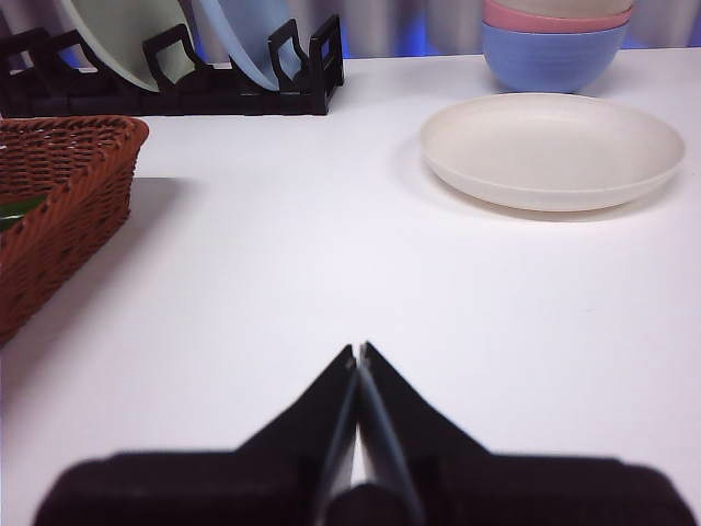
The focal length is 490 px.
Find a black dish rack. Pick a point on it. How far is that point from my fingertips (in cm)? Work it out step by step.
Where the fingertips would meet: pixel (363, 380), depth ~ 12.3 cm
Black dish rack: pixel (49, 88), depth ~ 59.0 cm
Forward = object depth - fingertip depth = 59.0 - 12.3 = 46.7 cm
Right of the fingertips ~ -36.9 cm
Down from the fingertips ~ -23.6 cm
Total distance = sqrt(forward**2 + right**2 + down**2) = sqrt(46.7**2 + (-36.9)**2 + (-23.6)**2) = 64.0 cm
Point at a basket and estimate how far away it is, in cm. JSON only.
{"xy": [89, 180], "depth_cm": 30.3}
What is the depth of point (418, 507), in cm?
6.8
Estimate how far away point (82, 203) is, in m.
0.301
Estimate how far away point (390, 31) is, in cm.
72.4
